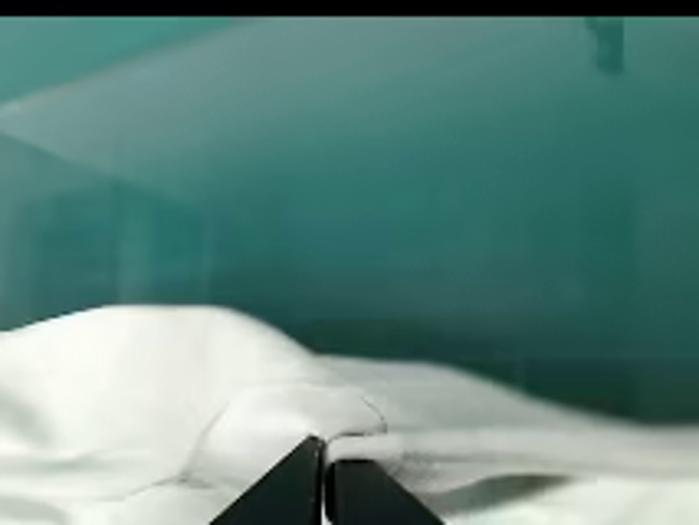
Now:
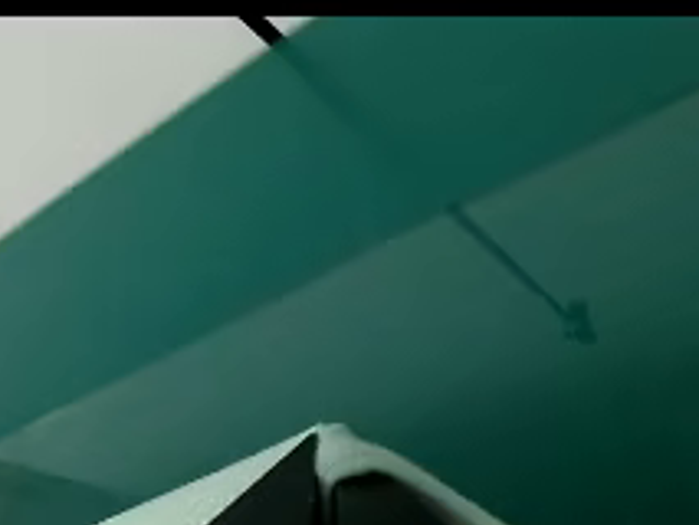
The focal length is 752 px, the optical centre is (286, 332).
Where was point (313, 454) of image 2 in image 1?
on the gripper
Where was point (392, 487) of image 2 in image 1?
on the gripper
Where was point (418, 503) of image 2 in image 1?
on the gripper
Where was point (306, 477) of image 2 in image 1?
on the gripper
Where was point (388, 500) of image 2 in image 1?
on the gripper
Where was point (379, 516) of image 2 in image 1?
on the gripper
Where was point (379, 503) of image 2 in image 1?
on the gripper
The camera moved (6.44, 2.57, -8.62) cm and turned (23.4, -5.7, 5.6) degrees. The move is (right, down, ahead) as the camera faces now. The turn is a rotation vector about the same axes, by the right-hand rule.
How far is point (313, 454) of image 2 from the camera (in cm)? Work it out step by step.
Match in image 1: it moves with the camera, so can't triangulate
Depth ≈ 15.1 cm
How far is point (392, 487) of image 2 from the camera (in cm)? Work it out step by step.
Match in image 1: it moves with the camera, so can't triangulate
Depth ≈ 13.3 cm
